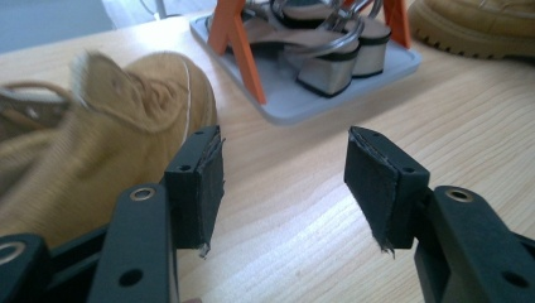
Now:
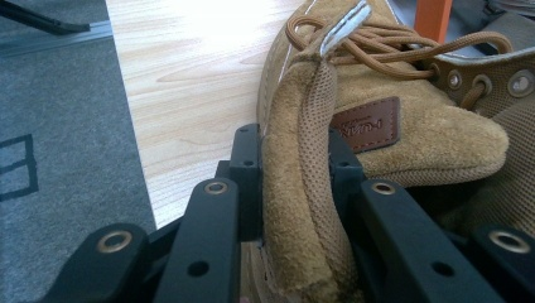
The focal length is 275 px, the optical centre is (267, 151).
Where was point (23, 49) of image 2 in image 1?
out of view
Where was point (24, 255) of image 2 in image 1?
out of view
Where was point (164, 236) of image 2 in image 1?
on the gripper
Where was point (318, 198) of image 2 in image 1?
out of view
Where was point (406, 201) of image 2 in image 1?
on the gripper
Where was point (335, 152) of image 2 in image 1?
out of view
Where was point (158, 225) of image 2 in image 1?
out of view
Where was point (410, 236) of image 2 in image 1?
on the gripper
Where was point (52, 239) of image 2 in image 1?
out of view
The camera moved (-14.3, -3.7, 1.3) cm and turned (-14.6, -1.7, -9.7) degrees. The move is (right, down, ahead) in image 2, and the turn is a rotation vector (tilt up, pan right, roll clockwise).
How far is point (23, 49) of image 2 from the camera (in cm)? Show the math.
Match in image 1: out of view, so can't triangulate
Estimated depth ≈ 96.3 cm
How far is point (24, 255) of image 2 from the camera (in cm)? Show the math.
Match in image 1: out of view, so can't triangulate
Estimated depth ≈ 72.5 cm
